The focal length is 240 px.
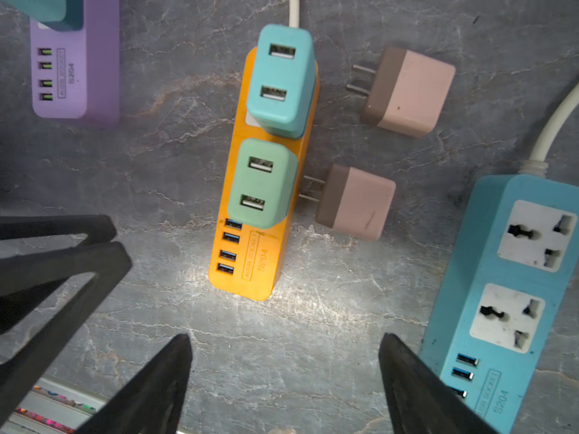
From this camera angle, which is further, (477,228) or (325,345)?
(325,345)

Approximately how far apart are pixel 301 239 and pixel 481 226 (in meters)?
0.119

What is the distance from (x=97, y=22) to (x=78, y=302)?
0.643 ft

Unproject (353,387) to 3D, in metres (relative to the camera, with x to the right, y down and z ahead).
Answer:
(0.051, 0.129, 0.204)

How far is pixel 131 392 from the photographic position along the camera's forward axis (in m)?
0.066

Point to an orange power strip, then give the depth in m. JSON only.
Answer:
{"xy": [260, 263], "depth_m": 0.171}

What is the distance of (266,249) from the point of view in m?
0.170

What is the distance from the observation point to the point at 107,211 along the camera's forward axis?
0.219 metres

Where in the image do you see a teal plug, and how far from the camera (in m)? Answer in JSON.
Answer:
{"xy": [285, 78], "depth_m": 0.112}

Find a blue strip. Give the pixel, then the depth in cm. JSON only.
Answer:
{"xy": [509, 286], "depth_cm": 15.1}

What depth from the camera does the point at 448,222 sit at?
181 mm

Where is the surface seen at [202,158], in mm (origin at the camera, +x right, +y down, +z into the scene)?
(-73, -46, 201)

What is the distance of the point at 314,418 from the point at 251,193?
0.646 feet

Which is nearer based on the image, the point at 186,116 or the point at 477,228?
the point at 477,228

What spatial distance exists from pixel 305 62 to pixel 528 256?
164 millimetres

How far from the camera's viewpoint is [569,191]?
0.141m

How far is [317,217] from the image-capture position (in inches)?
6.61

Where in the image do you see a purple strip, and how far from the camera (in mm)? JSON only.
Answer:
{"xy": [77, 75], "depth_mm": 176}

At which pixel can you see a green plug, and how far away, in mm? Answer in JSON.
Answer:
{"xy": [263, 183], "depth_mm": 119}

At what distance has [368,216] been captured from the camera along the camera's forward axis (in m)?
0.162

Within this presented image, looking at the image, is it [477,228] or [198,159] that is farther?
[198,159]

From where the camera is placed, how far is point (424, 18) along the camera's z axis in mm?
169
